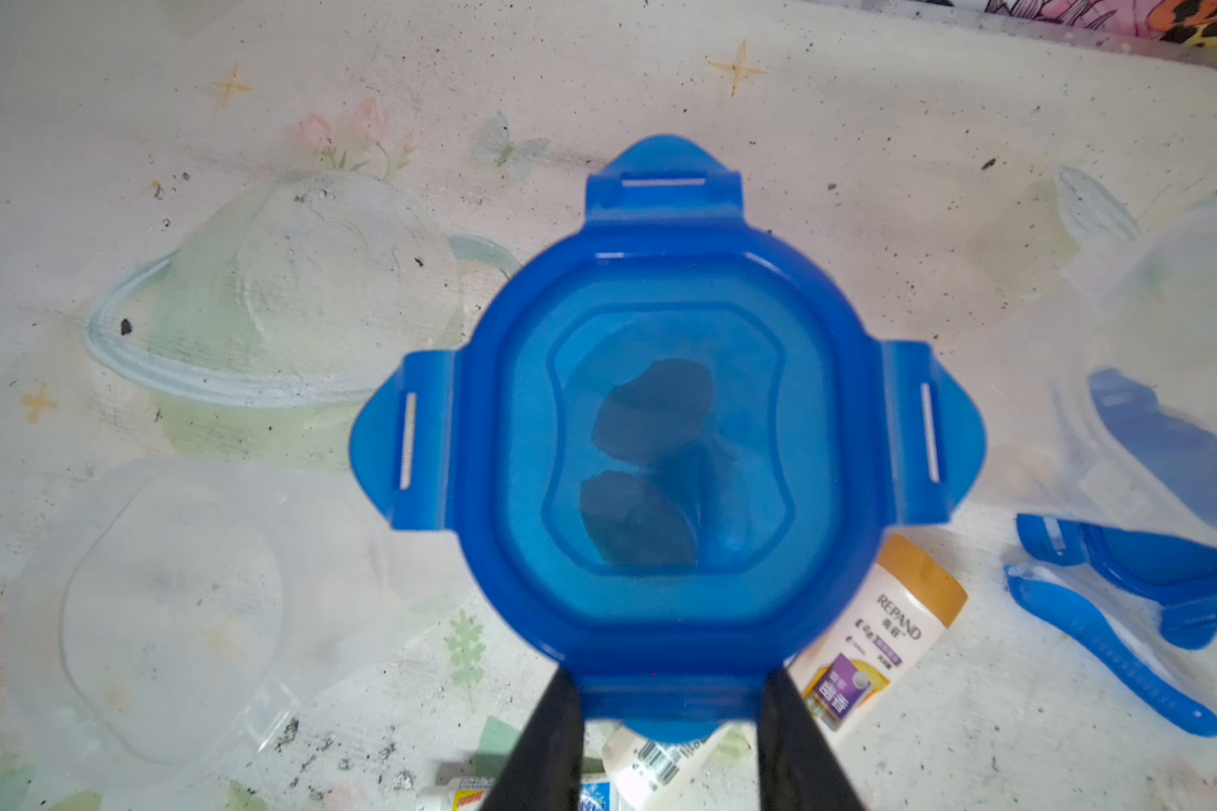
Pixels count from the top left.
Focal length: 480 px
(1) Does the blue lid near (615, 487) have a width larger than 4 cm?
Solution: yes
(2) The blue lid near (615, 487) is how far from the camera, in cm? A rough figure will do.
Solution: around 9 cm
